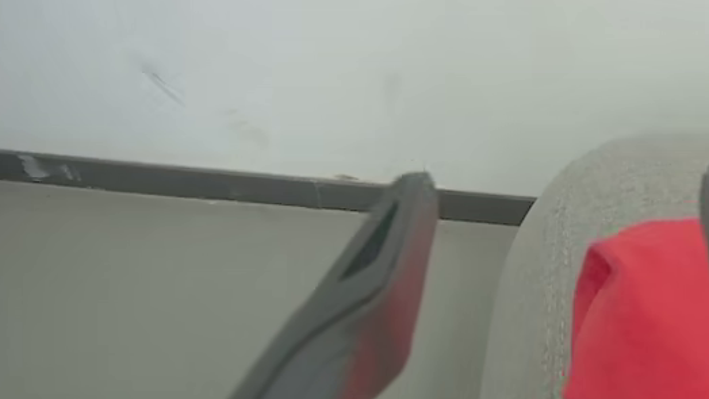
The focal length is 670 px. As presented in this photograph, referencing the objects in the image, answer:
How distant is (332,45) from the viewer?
716 millimetres

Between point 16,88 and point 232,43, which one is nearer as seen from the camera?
point 232,43

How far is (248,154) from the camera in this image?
85.0cm

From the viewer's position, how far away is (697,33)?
57.6 centimetres

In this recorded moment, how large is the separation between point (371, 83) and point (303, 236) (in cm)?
22.6

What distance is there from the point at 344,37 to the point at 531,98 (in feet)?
0.644

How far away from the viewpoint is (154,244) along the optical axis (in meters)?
0.878

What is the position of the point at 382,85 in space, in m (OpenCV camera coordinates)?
(0.031, -0.119, 0.728)

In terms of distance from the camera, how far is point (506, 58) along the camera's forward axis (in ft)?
2.165

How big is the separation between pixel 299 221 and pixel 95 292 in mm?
231

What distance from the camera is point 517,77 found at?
668 millimetres

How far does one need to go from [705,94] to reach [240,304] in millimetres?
543

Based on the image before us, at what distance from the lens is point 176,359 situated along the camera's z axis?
0.749m

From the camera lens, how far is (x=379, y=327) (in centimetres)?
8.8

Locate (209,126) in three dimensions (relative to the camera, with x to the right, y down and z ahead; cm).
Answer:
(-15.8, -8.2, 83.9)

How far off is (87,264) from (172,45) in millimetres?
274

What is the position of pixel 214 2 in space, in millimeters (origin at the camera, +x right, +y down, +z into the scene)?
(-131, -194, 726)

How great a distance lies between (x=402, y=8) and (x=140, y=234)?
1.428 ft

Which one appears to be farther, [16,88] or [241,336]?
[16,88]

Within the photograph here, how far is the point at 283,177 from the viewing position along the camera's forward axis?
0.857 m
